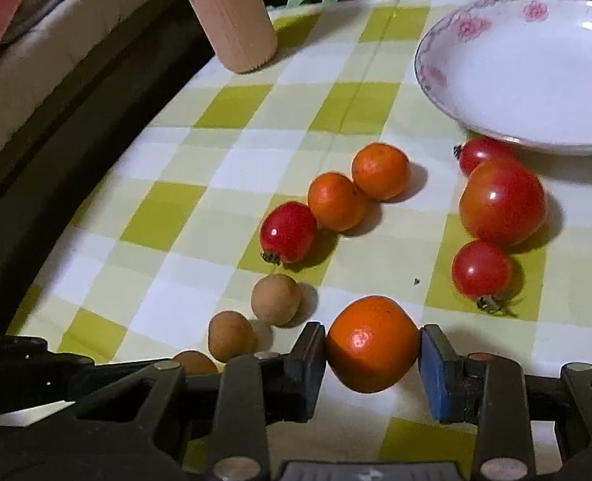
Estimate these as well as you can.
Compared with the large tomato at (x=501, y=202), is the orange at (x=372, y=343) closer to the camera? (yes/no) yes
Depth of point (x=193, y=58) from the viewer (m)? It's about 0.459 meters away.
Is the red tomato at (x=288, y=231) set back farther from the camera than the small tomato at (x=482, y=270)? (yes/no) yes
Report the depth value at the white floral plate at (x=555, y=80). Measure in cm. Maybe 25.4 centimeters.
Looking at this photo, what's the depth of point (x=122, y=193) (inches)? It's roughly 13.9 inches from the lens.
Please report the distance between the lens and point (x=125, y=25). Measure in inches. 15.4 inches, roughly.
